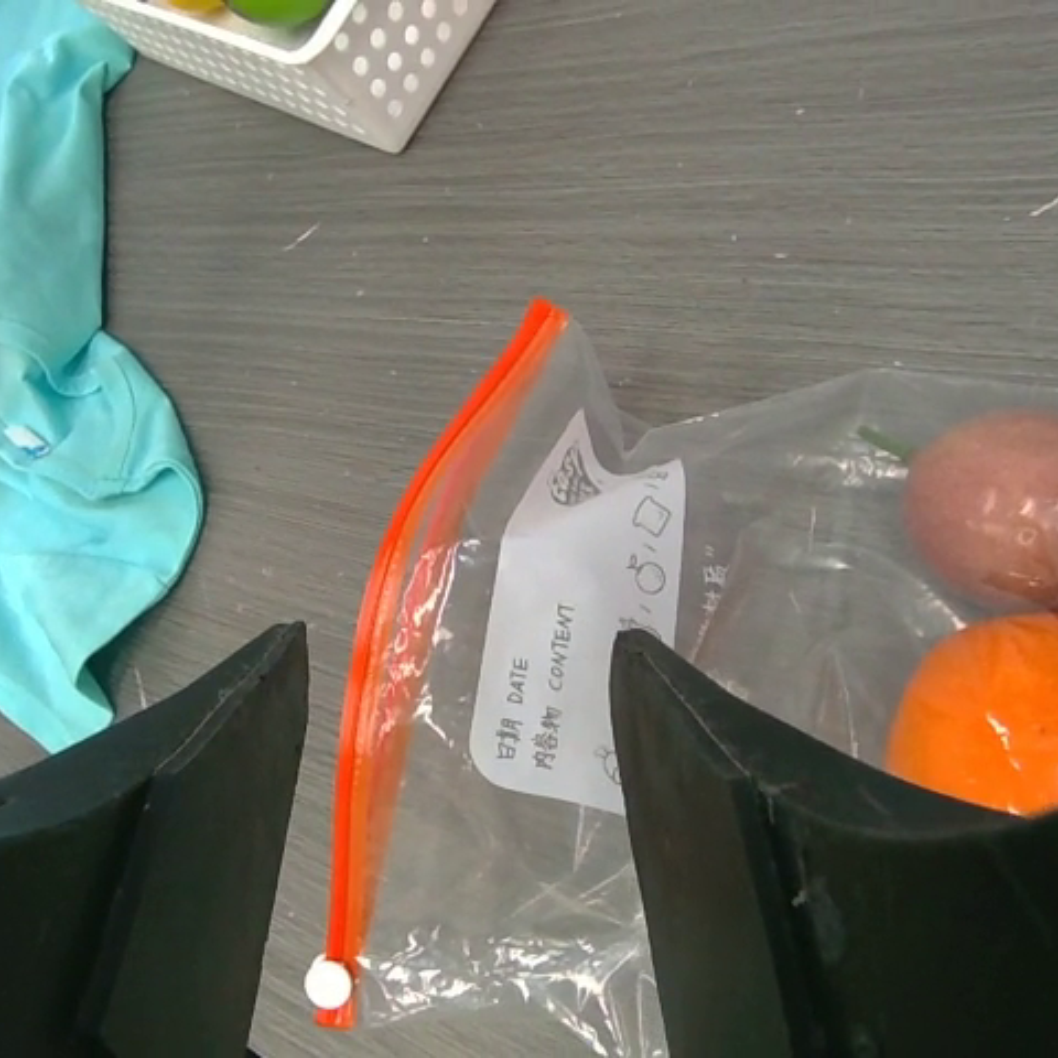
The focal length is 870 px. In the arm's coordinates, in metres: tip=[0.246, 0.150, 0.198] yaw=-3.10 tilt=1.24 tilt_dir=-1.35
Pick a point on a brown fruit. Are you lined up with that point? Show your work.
Brown fruit: at (1032, 505)
Going straight down, the gripper lands at: (712, 738)
Error right in the picture ≈ 0.103 m
Error up in the picture ≈ 0.050 m
Picture right, in the arm's axes = (cos(yaw), sin(yaw)) = (cos(-3.10), sin(-3.10)) = (-0.999, -0.042)
Picture up, in the arm's axes = (-sin(yaw), cos(yaw)) = (0.042, -0.999)
Move = error right * picture right + error up * picture up = 0.103 * (-0.999, -0.042) + 0.050 * (0.042, -0.999) = (-0.101, -0.054) m
Target = tip + move = (0.246, 0.150) + (-0.101, -0.054) = (0.145, 0.096) m
Length of the move = sqrt((-0.101)^2 + (-0.054)^2) = 0.115 m
Lined up (within 0.02 m)? 0.115 >= 0.02, so no
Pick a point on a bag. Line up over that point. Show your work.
Bag: at (459, 728)
Going straight down, the gripper lands at: (712, 738)
Error right in the picture ≈ -0.048 m
Error up in the picture ≈ -0.003 m
Picture right, in the arm's axes = (cos(yaw), sin(yaw)) = (cos(-3.10), sin(-3.10)) = (-0.999, -0.042)
Picture up, in the arm's axes = (-sin(yaw), cos(yaw)) = (0.042, -0.999)
Move = error right * picture right + error up * picture up = -0.048 * (-0.999, -0.042) + (-0.003) * (0.042, -0.999) = (0.048, 0.005) m
Target = tip + move = (0.246, 0.150) + (0.048, 0.005) = (0.294, 0.155) m
Length of the move = sqrt(0.048^2 + 0.005^2) = 0.048 m
Lined up to begin with (within 0.02 m)? 0.048 >= 0.02, so no
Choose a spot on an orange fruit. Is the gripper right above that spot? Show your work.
Orange fruit: at (1032, 710)
Going straight down, the gripper lands at: (712, 738)
Error right in the picture ≈ 0.093 m
Error up in the picture ≈ -0.005 m, after correcting for the viewing angle (in raw pixels, the point is above the landing spot)
Picture right, in the arm's axes = (cos(yaw), sin(yaw)) = (cos(-3.10), sin(-3.10)) = (-0.999, -0.042)
Picture up, in the arm's axes = (-sin(yaw), cos(yaw)) = (0.042, -0.999)
Move = error right * picture right + error up * picture up = 0.093 * (-0.999, -0.042) + (-0.005) * (0.042, -0.999) = (-0.093, 0.001) m
Target = tip + move = (0.246, 0.150) + (-0.093, 0.001) = (0.153, 0.151) m
Length of the move = sqrt((-0.093)^2 + 0.001^2) = 0.093 m
Lined up (within 0.02 m)? 0.093 >= 0.02, so no
